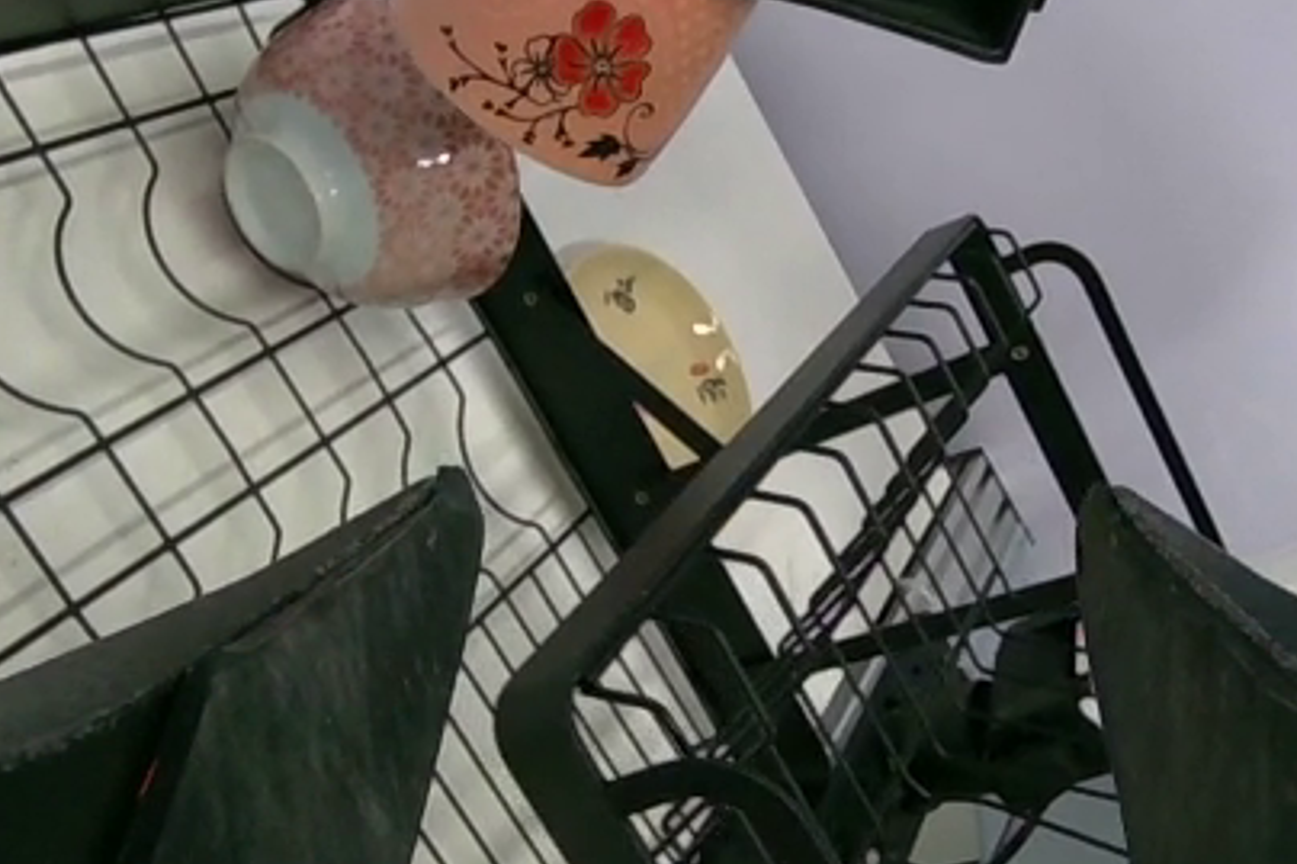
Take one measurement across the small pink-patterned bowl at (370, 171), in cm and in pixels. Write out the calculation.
Actual size ≈ 10.5 cm
Edges: (261, 52), (459, 296)
Apparent size = √((459 − 261)² + (296 − 52)²) = 314 px
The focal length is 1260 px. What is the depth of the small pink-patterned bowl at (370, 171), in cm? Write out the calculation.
Depth = focal length × actual size / apparent size = 1260 × 10.5 / 314 = 42.1 cm
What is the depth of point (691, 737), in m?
0.590
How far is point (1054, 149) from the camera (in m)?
0.851
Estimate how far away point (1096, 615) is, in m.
0.138
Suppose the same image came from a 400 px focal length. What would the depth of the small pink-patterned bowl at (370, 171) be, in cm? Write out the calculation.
Depth = focal length × actual size / apparent size = 400 × 10.5 / 314 = 13.4 cm
